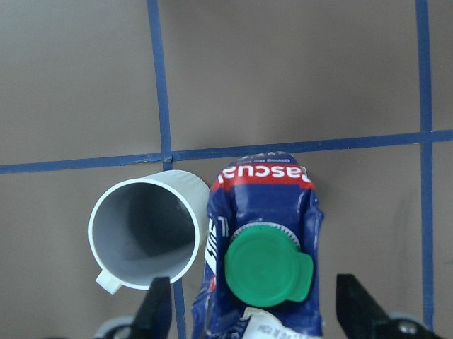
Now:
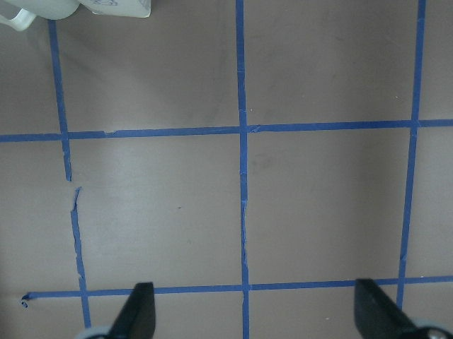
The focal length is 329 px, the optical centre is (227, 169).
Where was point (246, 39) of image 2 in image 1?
[437, 266]
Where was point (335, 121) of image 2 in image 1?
out of view
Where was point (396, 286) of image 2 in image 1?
out of view
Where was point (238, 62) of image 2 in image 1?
[425, 295]
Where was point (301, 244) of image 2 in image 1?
out of view
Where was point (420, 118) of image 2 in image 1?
out of view
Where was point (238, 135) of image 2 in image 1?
out of view
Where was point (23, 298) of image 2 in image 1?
out of view
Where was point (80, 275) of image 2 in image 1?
out of view
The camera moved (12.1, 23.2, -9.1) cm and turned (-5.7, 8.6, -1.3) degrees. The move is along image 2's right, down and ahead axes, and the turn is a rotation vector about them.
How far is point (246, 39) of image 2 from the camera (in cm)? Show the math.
Match in image 1: (437, 266)
Lens distortion: small
Without the rotation = (437, 266) rotated by (5.7, -8.6, 1.3) degrees = (368, 229)
Parallax in y = 229 − 39 = 190 px
Pixels from centre = 229 − 169 = 60 px
Depth = (focal length × move down − pixels from centre × move ahead) ÷ parallax = (329 × 23.2 − 60 × (-9.1)) ÷ 190 = (7632.8 − (-546)) ÷ 190 = 8178.8 ÷ 190 = 43.0 cm
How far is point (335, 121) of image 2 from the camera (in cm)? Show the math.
Match in image 1: out of view, so can't triangulate
Depth ≈ 45.2 cm
